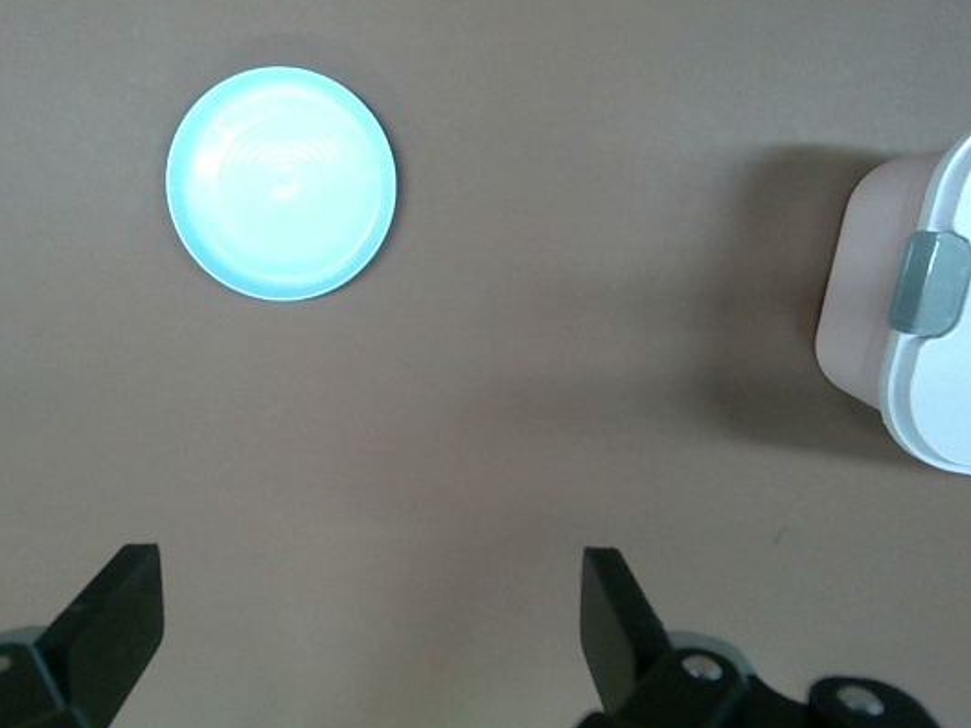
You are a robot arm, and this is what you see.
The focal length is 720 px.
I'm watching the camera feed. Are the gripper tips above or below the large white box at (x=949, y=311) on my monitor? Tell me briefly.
In the picture, the gripper tips are below the large white box at (x=949, y=311).

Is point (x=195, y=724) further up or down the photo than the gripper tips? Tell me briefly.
In the photo, point (x=195, y=724) appears further down.

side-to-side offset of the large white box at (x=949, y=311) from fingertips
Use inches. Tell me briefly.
Approximately 14 inches to the right.

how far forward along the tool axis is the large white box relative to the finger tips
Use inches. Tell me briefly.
Around 11 inches to go.

